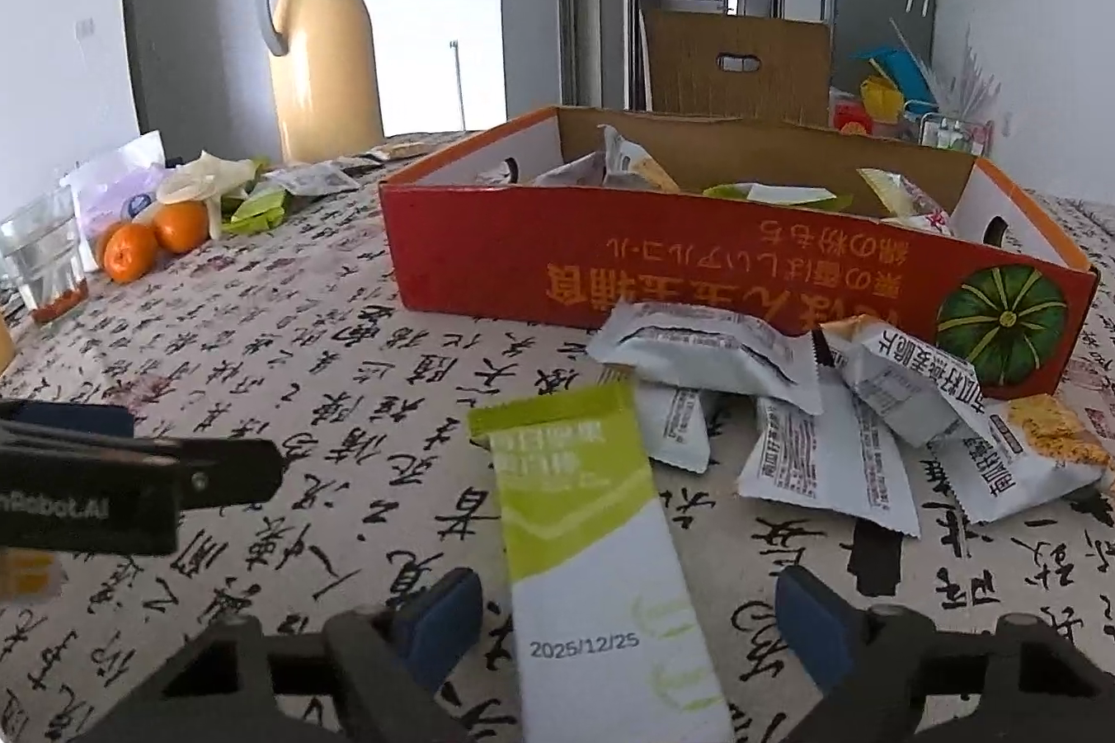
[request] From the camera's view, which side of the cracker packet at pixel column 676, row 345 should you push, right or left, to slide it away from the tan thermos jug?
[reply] left
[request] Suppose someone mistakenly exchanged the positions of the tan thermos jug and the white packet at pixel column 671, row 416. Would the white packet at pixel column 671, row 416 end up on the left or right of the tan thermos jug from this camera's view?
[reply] left
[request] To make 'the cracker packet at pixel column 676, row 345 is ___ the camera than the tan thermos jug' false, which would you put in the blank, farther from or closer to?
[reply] farther from
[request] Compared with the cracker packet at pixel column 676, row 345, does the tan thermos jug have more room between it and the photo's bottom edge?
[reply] yes
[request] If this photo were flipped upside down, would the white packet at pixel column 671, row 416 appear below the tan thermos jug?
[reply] no
